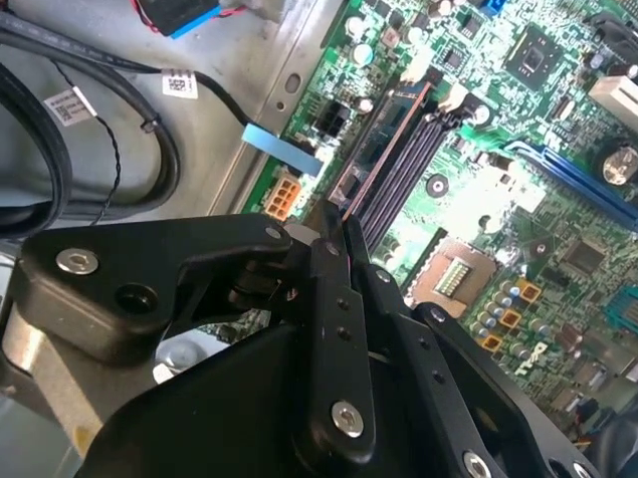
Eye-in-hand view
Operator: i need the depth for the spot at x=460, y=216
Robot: 0.205 metres or so.
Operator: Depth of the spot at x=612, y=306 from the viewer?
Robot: I'd say 0.238 metres.
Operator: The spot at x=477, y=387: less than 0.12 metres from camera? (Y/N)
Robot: Y
